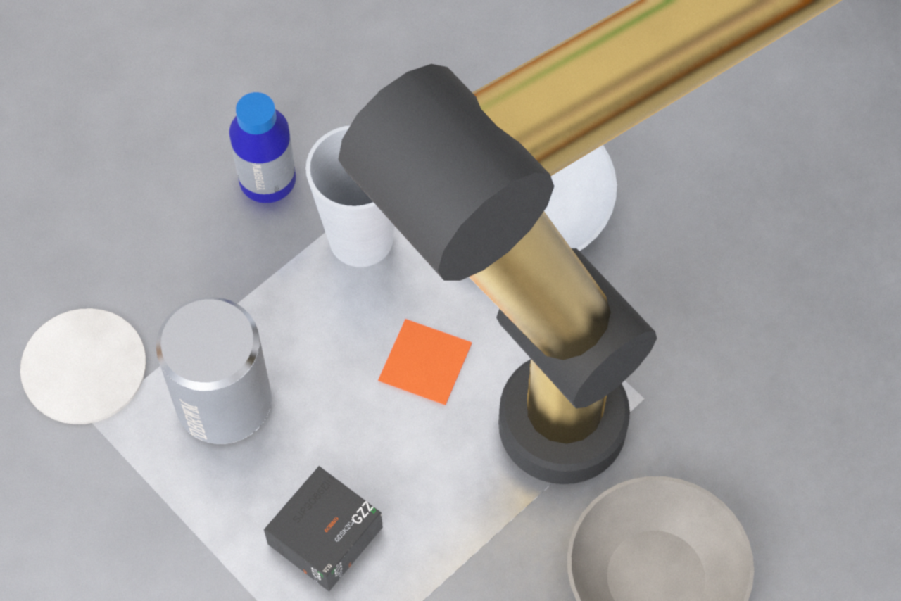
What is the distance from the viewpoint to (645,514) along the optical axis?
1375 millimetres

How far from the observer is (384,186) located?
0.912 metres

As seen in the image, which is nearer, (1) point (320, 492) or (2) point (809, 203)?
(1) point (320, 492)

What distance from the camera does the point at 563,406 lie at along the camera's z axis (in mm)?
1313

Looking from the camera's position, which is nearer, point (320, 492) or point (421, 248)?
point (421, 248)

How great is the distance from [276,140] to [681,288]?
0.339 metres

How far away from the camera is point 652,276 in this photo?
58.10 inches

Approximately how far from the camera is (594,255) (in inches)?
58.43

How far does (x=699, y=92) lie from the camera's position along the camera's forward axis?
1.552m

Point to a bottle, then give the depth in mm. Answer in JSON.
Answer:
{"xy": [262, 149], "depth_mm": 1435}

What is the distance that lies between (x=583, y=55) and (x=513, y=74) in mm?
38

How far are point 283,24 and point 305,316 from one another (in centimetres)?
27.8

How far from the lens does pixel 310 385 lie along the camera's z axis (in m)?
1.433

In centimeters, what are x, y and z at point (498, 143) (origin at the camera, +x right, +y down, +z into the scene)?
(2.3, -7.6, 90.4)

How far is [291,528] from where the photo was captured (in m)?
1.345

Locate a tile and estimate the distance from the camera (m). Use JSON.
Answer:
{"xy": [425, 362], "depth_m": 1.438}

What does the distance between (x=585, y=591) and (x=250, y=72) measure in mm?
530

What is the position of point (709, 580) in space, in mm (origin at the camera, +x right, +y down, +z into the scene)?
(190, 205, 1358)

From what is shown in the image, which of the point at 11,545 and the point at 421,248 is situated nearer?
the point at 421,248
